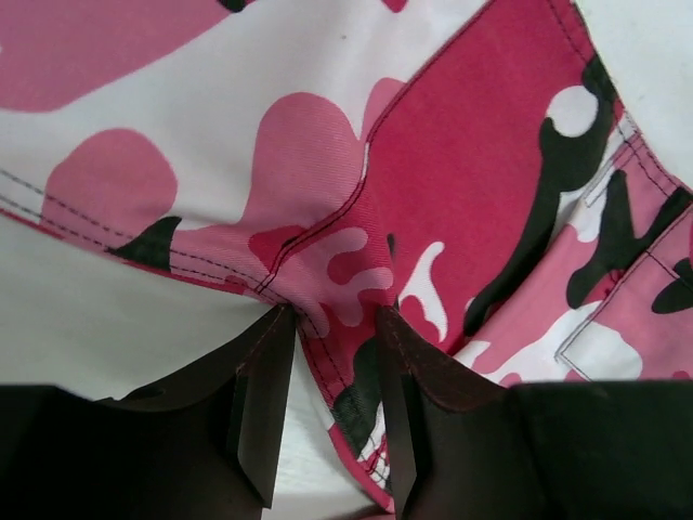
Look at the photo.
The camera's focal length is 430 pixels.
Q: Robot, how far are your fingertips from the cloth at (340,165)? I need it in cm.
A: The cloth at (340,165) is 5.1 centimetres away.
